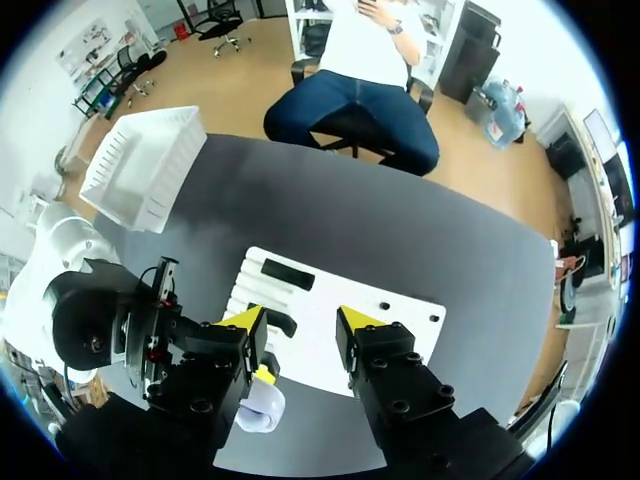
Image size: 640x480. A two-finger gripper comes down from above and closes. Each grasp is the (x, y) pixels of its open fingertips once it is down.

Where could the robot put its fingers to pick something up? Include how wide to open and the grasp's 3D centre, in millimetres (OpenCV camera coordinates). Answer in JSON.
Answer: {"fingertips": [[284, 290], [295, 260]], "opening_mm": 42, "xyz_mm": [-24, 54, 268]}

